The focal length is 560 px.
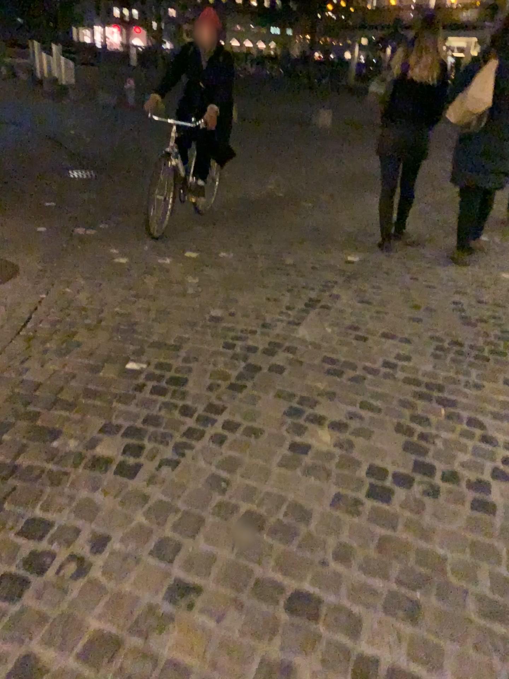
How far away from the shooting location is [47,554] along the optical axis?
62.0 inches

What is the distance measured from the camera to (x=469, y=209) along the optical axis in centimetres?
419

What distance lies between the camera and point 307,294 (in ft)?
11.8

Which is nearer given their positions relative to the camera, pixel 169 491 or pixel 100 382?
pixel 169 491

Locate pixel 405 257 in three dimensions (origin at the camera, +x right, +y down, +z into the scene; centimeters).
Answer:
(122, -60, 449)

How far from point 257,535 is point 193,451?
1.54 feet

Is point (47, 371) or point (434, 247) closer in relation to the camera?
point (47, 371)

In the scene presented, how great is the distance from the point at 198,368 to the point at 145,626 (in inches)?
53.0

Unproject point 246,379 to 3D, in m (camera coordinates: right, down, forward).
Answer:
(-0.03, 0.21, 2.55)

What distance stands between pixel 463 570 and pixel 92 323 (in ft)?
7.09

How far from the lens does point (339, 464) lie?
6.63 feet

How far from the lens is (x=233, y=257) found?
14.0ft

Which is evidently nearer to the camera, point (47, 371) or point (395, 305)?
point (47, 371)

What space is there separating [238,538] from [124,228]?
373cm

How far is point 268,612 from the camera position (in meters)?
1.43

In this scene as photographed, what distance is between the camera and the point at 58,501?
1.77m

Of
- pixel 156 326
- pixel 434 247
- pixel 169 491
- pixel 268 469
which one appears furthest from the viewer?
pixel 434 247

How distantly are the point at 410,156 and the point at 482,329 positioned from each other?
178 cm

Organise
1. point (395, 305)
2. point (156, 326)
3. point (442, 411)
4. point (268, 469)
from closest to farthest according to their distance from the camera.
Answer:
1. point (268, 469)
2. point (442, 411)
3. point (156, 326)
4. point (395, 305)

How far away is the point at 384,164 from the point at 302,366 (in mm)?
2344

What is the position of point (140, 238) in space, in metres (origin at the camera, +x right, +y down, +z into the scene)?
(-0.93, -0.77, 4.62)

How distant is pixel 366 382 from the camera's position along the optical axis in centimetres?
260

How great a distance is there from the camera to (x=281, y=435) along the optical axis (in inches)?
85.4
